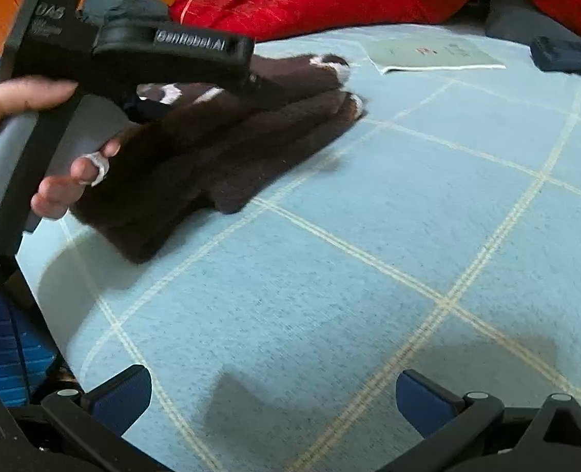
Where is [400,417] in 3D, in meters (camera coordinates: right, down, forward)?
(0.051, 0.081, 0.156)

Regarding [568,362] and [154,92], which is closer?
[568,362]

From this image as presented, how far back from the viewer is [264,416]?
0.566 feet

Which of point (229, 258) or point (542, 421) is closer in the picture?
point (542, 421)

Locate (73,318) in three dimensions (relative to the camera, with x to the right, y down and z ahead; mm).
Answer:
(-173, 61, 266)

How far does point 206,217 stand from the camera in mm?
302

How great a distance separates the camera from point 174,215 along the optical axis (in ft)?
0.925

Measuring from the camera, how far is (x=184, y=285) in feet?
0.825

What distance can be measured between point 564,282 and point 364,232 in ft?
0.436

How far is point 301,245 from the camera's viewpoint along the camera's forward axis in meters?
0.253

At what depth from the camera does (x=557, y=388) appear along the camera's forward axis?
142mm

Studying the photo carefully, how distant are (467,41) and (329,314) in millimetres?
570

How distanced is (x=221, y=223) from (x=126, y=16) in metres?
0.779

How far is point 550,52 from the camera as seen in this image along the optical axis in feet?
1.303

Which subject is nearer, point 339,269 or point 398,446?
point 398,446

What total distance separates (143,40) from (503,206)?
0.243m

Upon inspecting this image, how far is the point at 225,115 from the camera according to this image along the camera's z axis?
0.273 meters
